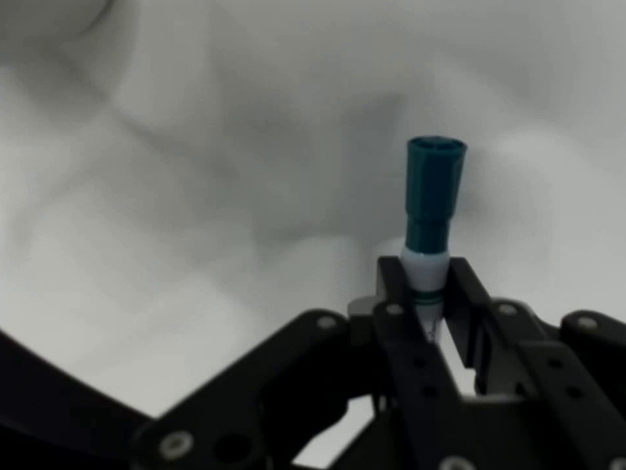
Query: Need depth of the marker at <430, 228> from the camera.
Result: Along the camera's viewing axis, the marker at <430, 228> is 150 millimetres out.
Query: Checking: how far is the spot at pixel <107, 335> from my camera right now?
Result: The spot at pixel <107, 335> lies at roughly 254 millimetres from the camera.
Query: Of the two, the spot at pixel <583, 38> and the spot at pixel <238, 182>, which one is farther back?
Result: Of the spot at pixel <583, 38> and the spot at pixel <238, 182>, the one with the larger depth is the spot at pixel <238, 182>.
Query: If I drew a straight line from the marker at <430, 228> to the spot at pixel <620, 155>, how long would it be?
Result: The marker at <430, 228> and the spot at pixel <620, 155> are 100 millimetres apart.
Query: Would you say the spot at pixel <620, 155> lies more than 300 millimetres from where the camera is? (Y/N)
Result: N
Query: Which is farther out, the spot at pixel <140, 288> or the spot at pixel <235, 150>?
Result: Of the spot at pixel <140, 288> and the spot at pixel <235, 150>, the one sitting further away is the spot at pixel <140, 288>.
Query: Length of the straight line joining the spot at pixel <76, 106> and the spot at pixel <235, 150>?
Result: The vector from the spot at pixel <76, 106> to the spot at pixel <235, 150> has a length of 65 millimetres.
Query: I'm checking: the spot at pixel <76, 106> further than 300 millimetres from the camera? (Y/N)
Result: N
